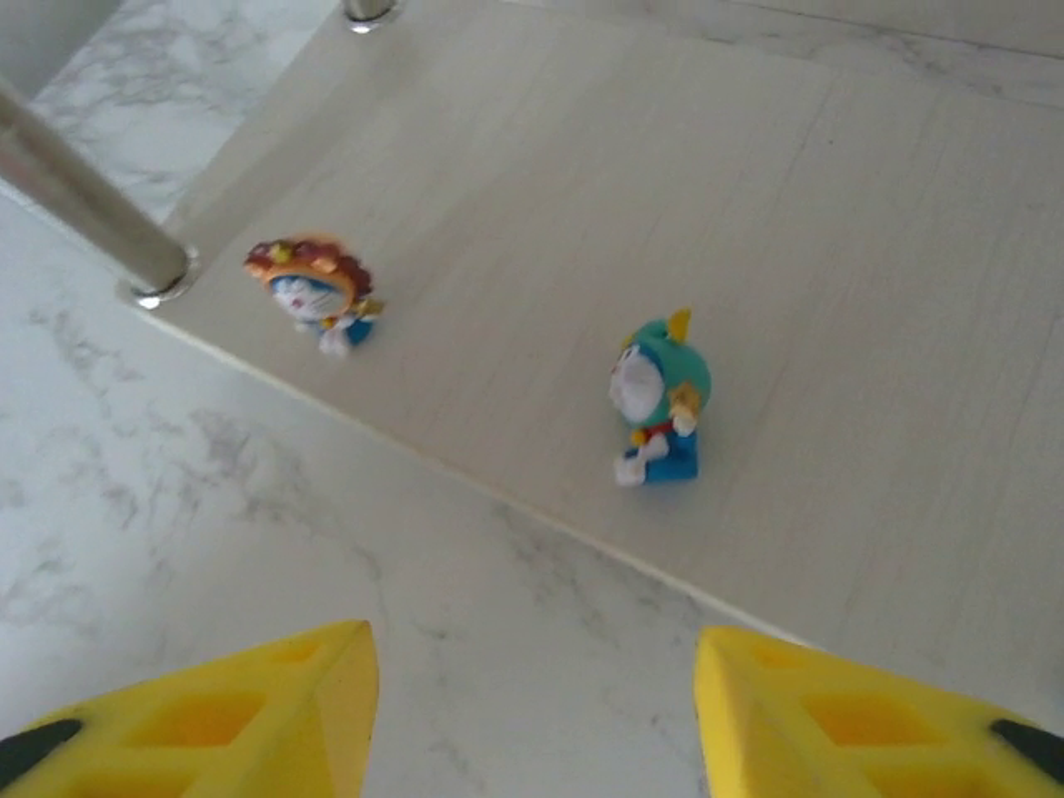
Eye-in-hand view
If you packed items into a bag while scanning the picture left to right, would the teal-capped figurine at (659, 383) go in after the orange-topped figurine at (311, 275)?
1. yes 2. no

1. yes

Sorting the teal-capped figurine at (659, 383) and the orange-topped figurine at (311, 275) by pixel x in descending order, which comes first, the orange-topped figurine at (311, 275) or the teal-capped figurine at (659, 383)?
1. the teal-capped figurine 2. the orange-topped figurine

1. the teal-capped figurine

